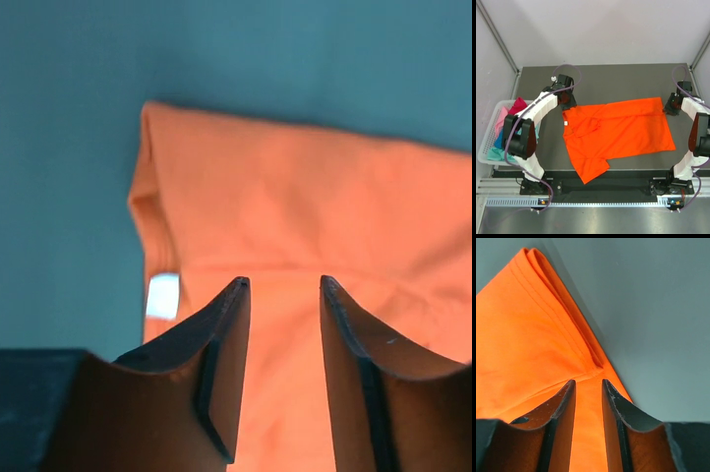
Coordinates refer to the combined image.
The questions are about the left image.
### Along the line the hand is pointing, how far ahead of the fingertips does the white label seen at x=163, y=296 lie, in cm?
I'd say 3.4 centimeters.

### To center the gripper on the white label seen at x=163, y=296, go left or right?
It's left for the white label seen at x=163, y=296.

